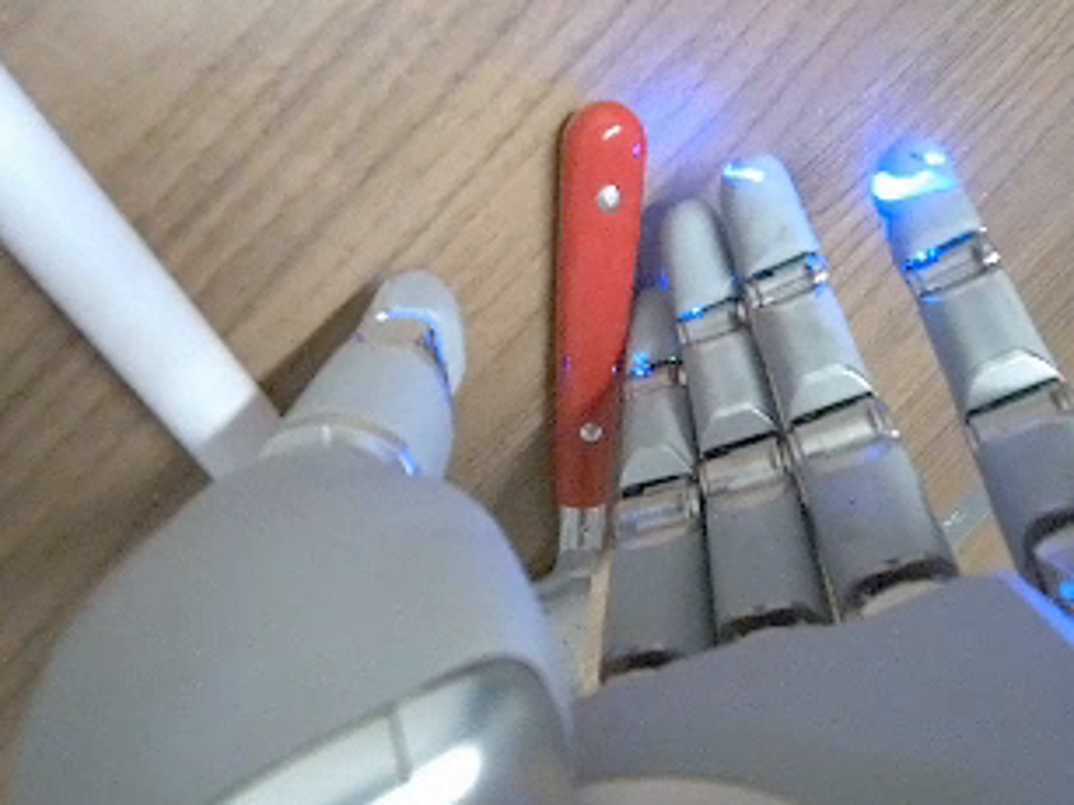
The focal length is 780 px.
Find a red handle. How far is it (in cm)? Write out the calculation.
Position in the image: (599, 173)
Edges: (581, 506), (606, 101)
Size in pixels = sqrt((606 - 581)^2 + (506 - 101)^2) = 406 px
Real size: about 8.2 cm
Distance = focal length * real size / size in pixels = 780 * 8.2 / 406 = 15.8 cm
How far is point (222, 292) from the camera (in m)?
0.14
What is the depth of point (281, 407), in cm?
15.3
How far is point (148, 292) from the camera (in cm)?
12.7
